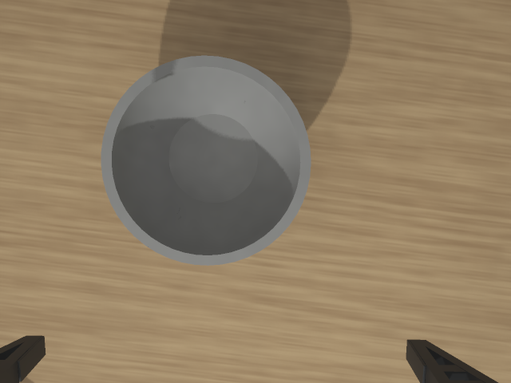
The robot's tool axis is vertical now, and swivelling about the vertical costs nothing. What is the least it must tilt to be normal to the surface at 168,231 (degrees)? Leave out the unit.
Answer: 69
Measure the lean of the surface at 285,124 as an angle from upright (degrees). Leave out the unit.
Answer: 16
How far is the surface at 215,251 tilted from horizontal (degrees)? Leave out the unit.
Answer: 81
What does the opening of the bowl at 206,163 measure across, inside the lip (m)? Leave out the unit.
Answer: 0.073
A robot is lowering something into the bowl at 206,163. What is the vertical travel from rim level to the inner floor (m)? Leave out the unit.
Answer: 0.032
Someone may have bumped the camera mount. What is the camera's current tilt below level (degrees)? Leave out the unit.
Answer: 83
